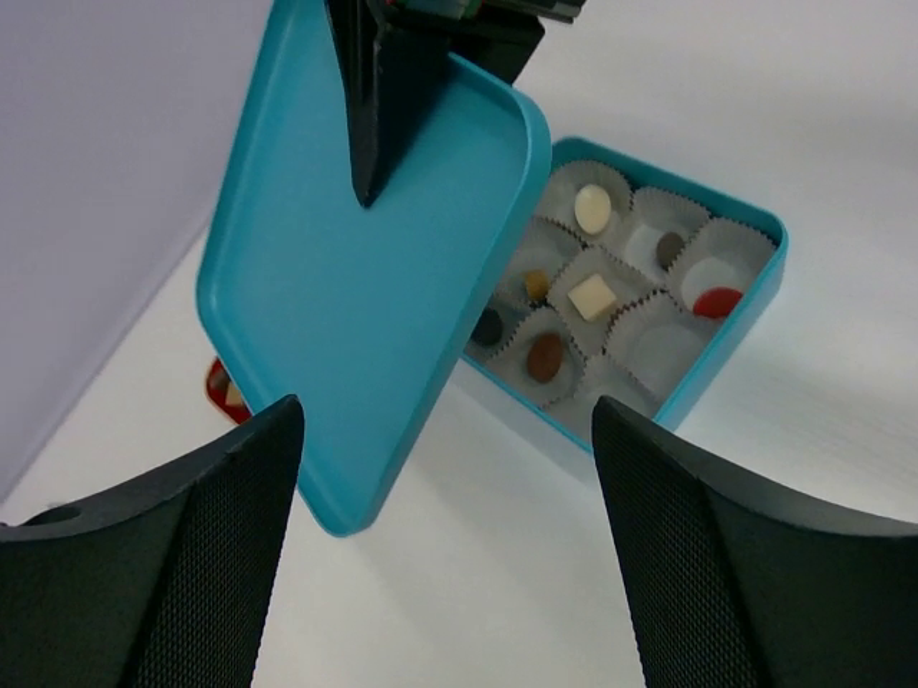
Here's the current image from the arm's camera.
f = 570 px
1. Looking at this photo, which side of the teal lid holds the cream square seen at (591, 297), right or left?
[A] right
[B] left
[A]
2. Suppose the cream square is to be moved into the teal lid's column of the photo. Is the needed shift toward the left?
[A] no
[B] yes
[B]
3. If the lens is focused on the teal lid, should I tell the photographer to turn the focus farther or nearer to sharpen the cream square?
[A] farther
[B] nearer
[A]
4. If a point cloud filter discards everything beyond a cutoff distance, which of the teal lid or the cream square could survive while the other is cut?
[A] the teal lid
[B] the cream square
[A]
